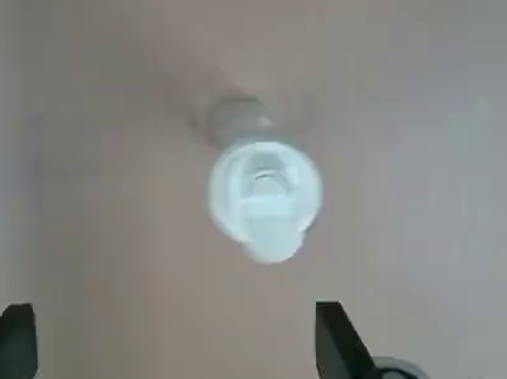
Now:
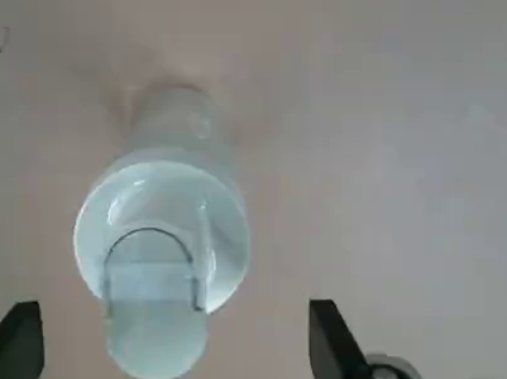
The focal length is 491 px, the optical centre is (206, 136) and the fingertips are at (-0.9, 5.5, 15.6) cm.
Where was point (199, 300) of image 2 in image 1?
[298, 219]
